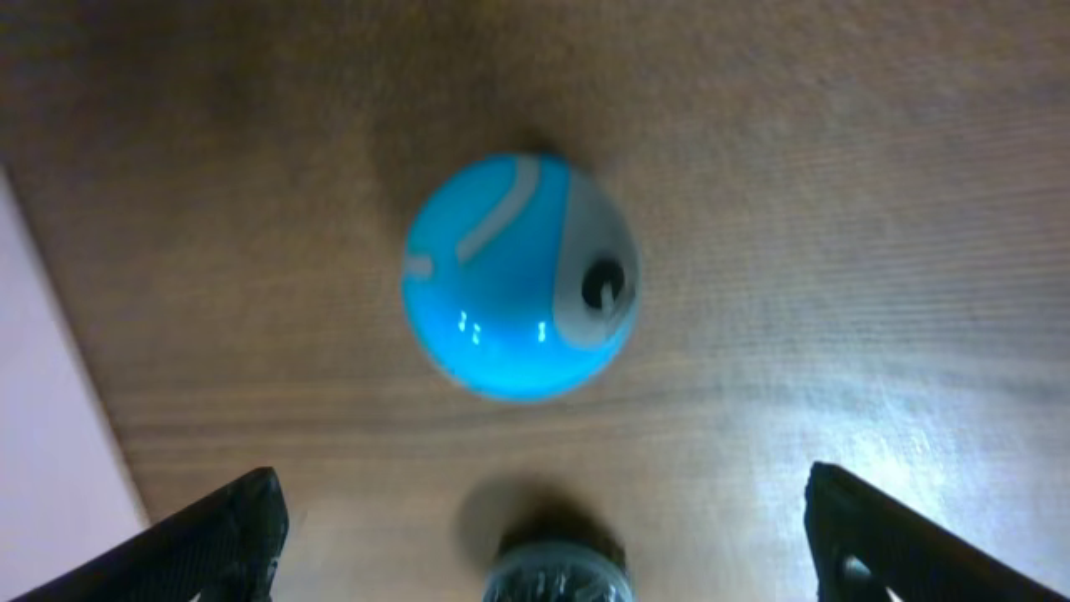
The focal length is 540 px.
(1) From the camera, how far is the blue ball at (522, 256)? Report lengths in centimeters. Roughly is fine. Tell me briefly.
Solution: The blue ball at (522, 256) lies at roughly 11 centimeters from the camera.
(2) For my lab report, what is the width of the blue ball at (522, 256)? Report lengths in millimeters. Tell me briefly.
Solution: A gripper closing on the blue ball at (522, 256) needs an opening of about 55 millimeters.
